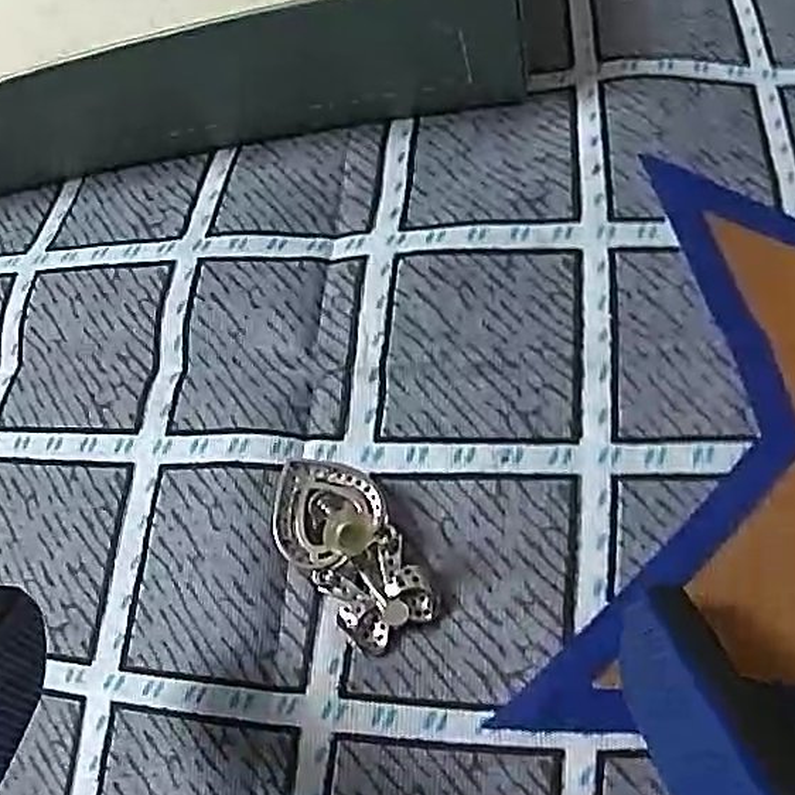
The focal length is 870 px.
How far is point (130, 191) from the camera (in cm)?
19.0
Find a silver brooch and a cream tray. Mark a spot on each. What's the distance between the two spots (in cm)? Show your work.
Silver brooch: pixel (333, 531), depth ~ 13.4 cm
Cream tray: pixel (152, 84), depth ~ 16.9 cm
Gap in the image plane ~ 9.1 cm
Depth gap = 16.9 - 13.4 = 3.5 cm
Total distance = sqrt(gap in the image plane**2 + depth gap**2) = sqrt(9.1**2 + 3.5**2) = 9.7 cm
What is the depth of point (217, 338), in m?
0.162
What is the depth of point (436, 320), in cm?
15.2
